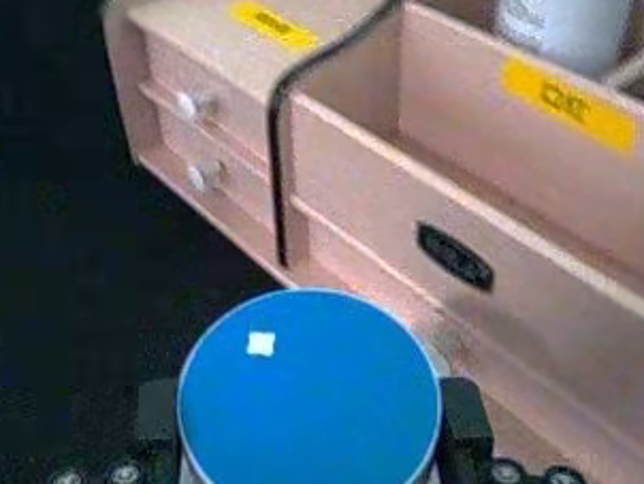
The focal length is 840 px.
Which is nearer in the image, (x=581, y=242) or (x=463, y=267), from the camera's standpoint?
(x=463, y=267)

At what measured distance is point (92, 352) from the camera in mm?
326

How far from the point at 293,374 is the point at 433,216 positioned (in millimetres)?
121

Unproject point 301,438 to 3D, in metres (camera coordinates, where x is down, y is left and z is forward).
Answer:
(0.033, 0.004, 0.149)

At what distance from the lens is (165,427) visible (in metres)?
0.149

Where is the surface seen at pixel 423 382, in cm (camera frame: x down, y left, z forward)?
(2.5, -1.8, 15.4)

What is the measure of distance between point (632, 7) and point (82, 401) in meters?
0.248

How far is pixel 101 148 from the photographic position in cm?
42.0

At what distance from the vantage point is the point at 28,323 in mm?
337

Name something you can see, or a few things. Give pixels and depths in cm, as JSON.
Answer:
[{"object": "blue-lidded jar", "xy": [310, 408], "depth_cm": 15.1}]

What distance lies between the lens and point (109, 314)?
0.340m

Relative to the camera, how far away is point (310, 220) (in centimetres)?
33.4

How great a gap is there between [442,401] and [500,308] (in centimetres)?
11.1

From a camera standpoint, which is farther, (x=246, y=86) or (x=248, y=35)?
(x=248, y=35)

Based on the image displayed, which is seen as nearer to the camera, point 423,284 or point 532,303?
point 532,303

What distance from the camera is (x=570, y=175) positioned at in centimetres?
29.1

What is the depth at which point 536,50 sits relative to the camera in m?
0.287

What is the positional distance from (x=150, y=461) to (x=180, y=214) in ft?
0.803
